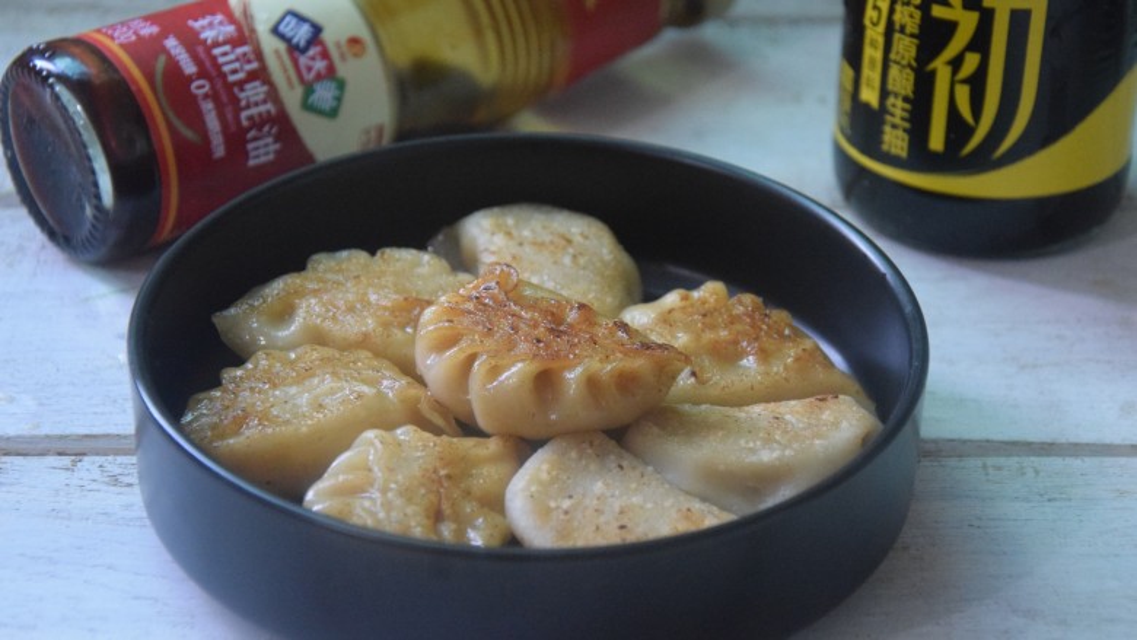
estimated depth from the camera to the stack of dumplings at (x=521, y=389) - 57.6 cm.
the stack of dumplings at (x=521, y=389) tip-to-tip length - 18.1 cm.
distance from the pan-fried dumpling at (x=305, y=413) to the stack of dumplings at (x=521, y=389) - 6.0 cm.
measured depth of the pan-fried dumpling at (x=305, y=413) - 59.2 cm.
